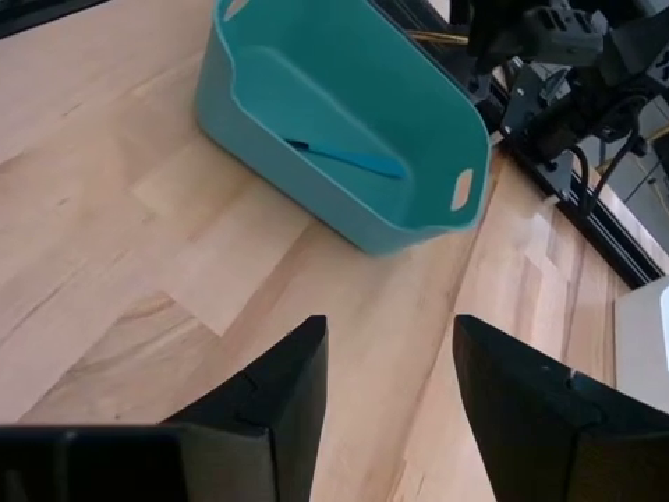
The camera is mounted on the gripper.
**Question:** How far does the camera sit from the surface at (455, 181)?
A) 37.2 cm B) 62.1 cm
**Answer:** A

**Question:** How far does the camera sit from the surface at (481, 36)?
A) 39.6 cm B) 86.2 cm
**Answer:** A

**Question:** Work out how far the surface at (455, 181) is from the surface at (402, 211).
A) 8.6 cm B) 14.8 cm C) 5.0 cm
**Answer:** C

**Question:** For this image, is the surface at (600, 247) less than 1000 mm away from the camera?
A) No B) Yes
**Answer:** B

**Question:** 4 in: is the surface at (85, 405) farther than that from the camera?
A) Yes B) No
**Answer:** A

